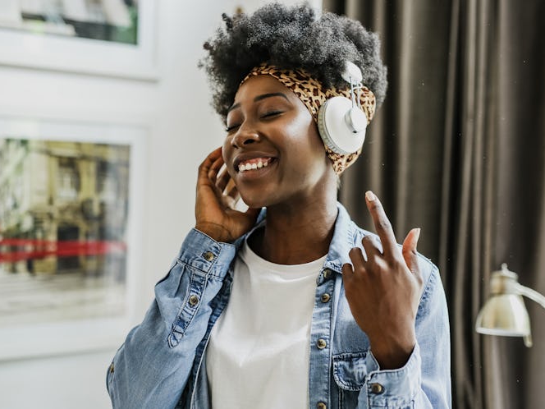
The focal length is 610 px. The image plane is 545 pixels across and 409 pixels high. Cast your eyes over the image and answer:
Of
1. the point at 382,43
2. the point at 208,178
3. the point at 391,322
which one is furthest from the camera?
the point at 382,43

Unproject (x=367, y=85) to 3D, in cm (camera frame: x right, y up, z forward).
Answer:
(18, 22, 112)

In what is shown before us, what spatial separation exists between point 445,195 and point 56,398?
1133mm

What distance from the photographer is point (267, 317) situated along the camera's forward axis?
101cm

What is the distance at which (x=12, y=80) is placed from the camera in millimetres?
1539

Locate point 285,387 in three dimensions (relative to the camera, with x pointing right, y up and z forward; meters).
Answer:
(0.02, -0.28, 0.94)

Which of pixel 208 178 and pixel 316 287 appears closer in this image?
pixel 316 287

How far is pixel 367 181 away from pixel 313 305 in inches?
24.9

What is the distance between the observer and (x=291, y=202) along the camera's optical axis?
1042 mm

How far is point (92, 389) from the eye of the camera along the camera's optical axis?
5.45ft

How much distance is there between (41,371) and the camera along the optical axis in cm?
159

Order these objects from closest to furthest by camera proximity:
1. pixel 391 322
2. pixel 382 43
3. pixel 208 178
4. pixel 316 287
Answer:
pixel 391 322 < pixel 316 287 < pixel 208 178 < pixel 382 43

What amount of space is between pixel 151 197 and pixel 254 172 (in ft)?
2.73

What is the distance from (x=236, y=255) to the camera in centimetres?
114

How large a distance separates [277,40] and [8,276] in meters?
0.97

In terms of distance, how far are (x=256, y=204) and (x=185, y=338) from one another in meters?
0.26

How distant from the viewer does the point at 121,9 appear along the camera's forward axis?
1.67 m

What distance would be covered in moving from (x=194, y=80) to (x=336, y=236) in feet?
3.07

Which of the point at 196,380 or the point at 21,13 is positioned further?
the point at 21,13

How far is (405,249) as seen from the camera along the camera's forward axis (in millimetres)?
880

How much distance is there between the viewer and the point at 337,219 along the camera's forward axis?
108 centimetres

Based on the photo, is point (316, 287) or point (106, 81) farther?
point (106, 81)

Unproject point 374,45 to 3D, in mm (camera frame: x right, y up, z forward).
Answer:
(189, 294, 1123)
